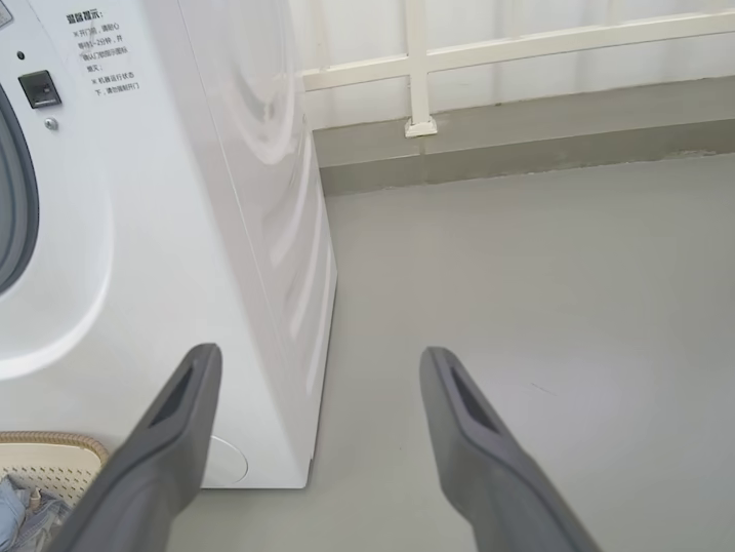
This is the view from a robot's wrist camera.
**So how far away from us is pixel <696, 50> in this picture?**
Close to 1.164 m.

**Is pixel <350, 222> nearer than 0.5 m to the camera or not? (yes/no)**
No

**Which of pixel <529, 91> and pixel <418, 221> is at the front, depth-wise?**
I'd say pixel <418, 221>.

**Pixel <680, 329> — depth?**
It's roughly 0.688 m from the lens.

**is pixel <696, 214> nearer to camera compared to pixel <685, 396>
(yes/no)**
No

